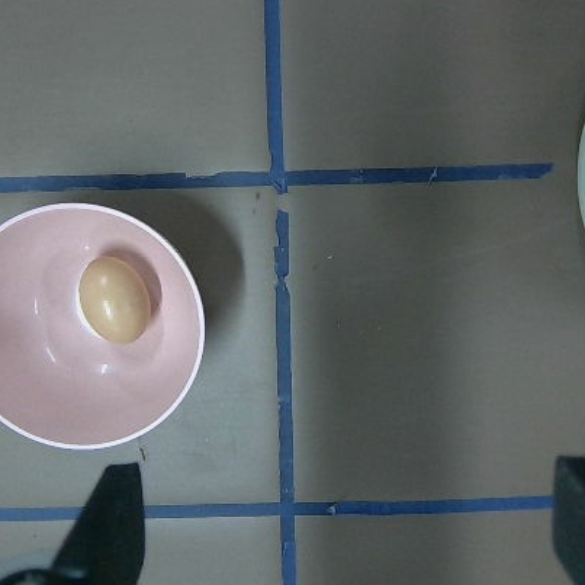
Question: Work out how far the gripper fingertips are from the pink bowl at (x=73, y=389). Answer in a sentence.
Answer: Distance is 33.2 cm.

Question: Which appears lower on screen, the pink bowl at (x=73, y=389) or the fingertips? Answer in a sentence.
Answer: In the picture, the fingertips appear lower than the pink bowl at (x=73, y=389).

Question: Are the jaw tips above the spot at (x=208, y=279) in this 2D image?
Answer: No.

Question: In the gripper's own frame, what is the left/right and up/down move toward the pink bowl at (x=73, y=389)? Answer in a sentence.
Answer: The gripper should go 15.8 cm left and 7.3 cm down.

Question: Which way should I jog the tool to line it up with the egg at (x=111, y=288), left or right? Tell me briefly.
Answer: Left, that's it.

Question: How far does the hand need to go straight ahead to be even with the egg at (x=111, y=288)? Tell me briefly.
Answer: About 26.7 cm along the axis.

